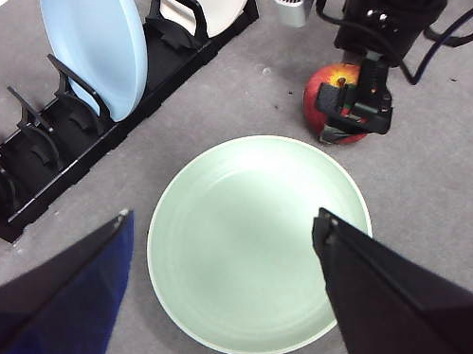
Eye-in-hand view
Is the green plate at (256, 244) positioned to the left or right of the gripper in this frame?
Right, judging by the image.
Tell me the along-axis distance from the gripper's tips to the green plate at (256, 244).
Something like 0.225 m.
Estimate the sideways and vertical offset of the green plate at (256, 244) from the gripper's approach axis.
Move 0.029 m right and 0.163 m down.
